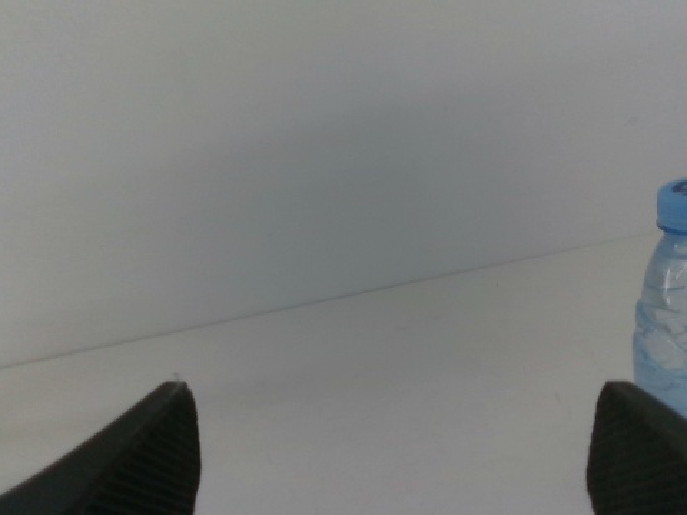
### Taking 20 cm as the threshold, is the spot at x=209, y=465 beyond it from the camera? Answer yes or no.
yes

### If I'm looking through this camera, how far away is the spot at x=269, y=442, in cm? A rough figure will do. Leave out the unit.
45

### is the spot at x=507, y=324 nearer to camera compared to the spot at x=614, y=233
Answer yes or no.
yes

### Could you work out the distance between the spot at x=614, y=233 and the spot at x=269, y=442, in cm? A rough figure will do. Leave out the unit.
37

